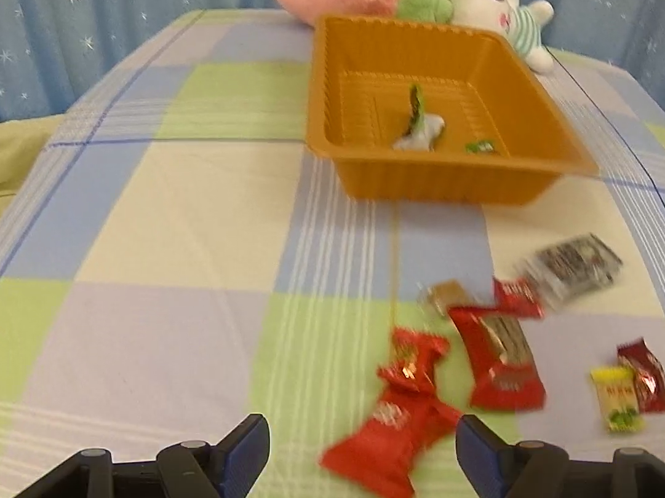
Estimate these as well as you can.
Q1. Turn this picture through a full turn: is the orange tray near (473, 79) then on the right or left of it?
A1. right

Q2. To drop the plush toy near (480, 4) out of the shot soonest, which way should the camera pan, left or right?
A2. left

